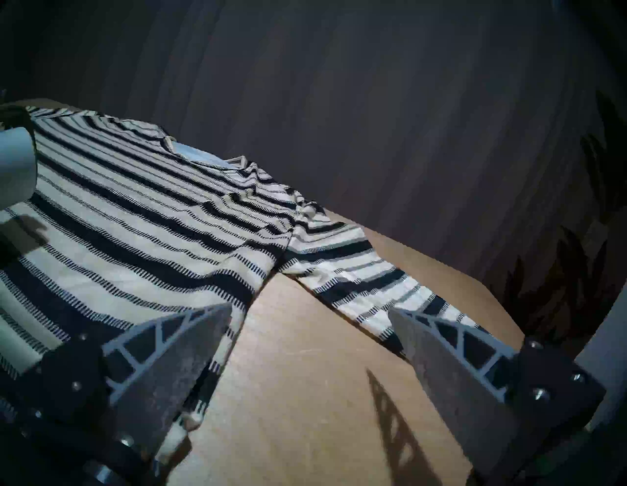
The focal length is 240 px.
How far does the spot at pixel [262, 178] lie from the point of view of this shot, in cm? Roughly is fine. 39 cm
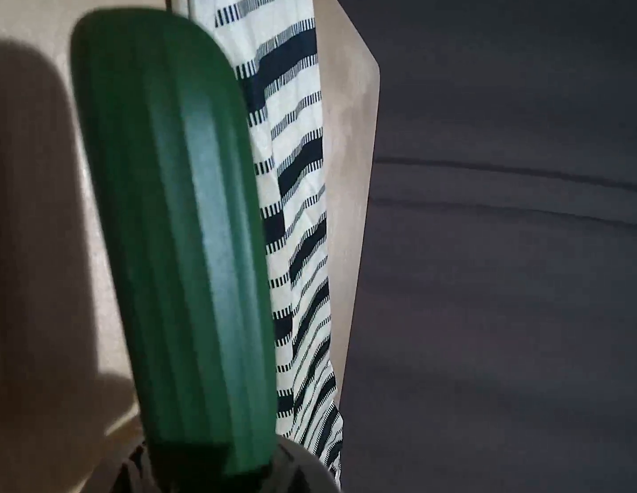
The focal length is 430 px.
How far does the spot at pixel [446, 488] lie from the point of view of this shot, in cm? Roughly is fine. 106 cm
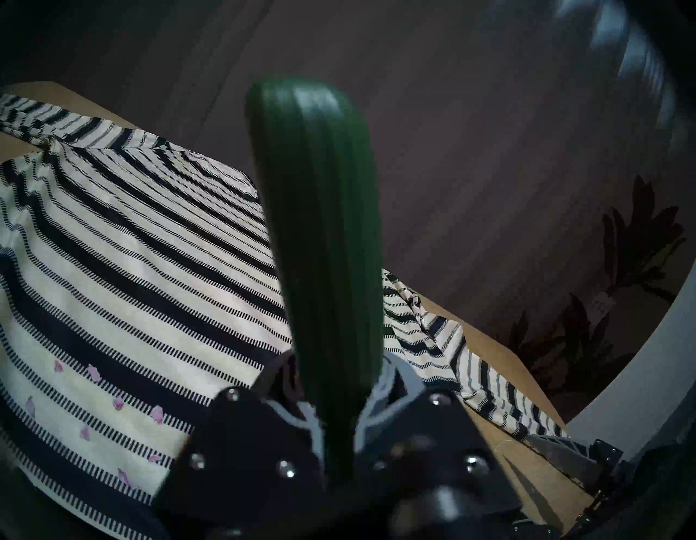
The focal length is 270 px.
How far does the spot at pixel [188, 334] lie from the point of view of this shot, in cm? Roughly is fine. 16 cm
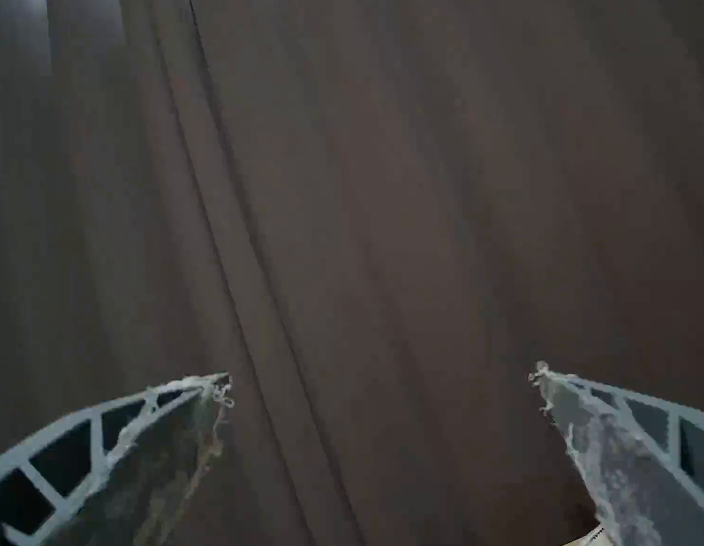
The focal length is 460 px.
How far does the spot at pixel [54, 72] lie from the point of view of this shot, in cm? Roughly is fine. 100 cm
